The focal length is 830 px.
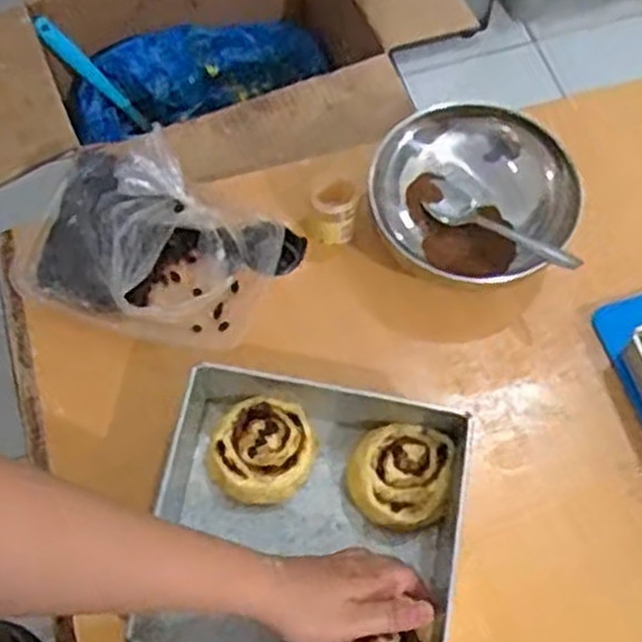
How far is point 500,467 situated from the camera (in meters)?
0.655

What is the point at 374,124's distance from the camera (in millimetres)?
822

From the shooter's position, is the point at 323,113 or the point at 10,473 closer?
the point at 10,473

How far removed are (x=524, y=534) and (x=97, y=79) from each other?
675 mm

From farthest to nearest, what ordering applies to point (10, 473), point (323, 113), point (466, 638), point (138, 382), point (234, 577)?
point (323, 113)
point (138, 382)
point (466, 638)
point (234, 577)
point (10, 473)

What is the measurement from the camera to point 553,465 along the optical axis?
0.658 m

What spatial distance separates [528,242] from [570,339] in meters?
0.089

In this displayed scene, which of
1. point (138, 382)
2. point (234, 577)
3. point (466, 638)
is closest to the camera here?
point (234, 577)

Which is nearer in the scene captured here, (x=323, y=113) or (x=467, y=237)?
(x=467, y=237)

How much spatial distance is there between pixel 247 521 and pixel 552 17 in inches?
58.89

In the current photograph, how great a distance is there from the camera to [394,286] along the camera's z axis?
712mm

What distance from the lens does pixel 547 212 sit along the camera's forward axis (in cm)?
68.3

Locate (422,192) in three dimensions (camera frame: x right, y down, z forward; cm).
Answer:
(8.7, -10.9, 73.9)

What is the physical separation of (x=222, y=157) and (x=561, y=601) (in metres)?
0.489

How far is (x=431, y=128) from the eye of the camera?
71.9 cm

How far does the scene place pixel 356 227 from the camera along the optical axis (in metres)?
0.709

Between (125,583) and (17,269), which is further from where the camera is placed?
(17,269)

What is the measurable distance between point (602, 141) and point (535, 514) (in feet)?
1.177

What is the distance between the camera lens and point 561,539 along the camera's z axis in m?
0.631

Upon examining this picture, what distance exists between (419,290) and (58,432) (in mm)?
321

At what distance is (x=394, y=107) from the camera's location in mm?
823

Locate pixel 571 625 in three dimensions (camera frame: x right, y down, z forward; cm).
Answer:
(18.3, 22.5, 60.5)

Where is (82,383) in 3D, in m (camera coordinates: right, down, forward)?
(-0.196, 0.053, 0.667)
